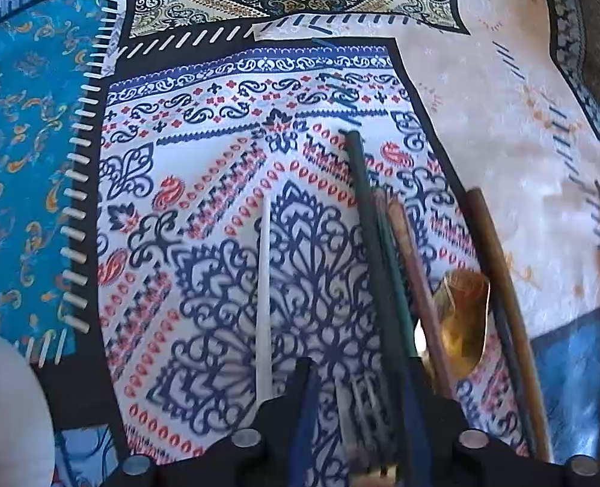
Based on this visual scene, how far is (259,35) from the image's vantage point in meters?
0.19

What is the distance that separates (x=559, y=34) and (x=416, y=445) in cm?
33.3

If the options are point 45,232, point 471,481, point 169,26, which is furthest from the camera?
point 169,26

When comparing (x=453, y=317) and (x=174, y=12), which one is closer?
(x=453, y=317)

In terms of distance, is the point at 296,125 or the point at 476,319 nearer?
the point at 476,319

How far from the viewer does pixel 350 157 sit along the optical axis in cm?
16.9

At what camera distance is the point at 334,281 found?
0.485ft

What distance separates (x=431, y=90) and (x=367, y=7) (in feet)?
0.28

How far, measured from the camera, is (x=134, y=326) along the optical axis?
133mm

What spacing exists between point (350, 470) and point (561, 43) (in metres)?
0.35

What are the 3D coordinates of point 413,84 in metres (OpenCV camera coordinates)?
(0.062, -0.093, 0.193)

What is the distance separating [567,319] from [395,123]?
0.452 feet

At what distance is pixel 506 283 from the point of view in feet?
0.48

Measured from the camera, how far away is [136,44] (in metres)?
0.19

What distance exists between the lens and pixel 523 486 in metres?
0.05

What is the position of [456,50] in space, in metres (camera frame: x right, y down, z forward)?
(0.100, -0.135, 0.210)

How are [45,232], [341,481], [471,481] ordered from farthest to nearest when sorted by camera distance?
1. [45,232]
2. [341,481]
3. [471,481]

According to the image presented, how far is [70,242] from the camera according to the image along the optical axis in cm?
14.3

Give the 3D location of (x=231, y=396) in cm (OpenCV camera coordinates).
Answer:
(-2.7, 5.6, 12.9)

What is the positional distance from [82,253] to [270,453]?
0.396ft

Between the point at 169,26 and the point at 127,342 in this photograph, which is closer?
the point at 127,342

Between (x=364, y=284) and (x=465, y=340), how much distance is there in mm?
48

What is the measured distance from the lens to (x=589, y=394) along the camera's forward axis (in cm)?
13.8
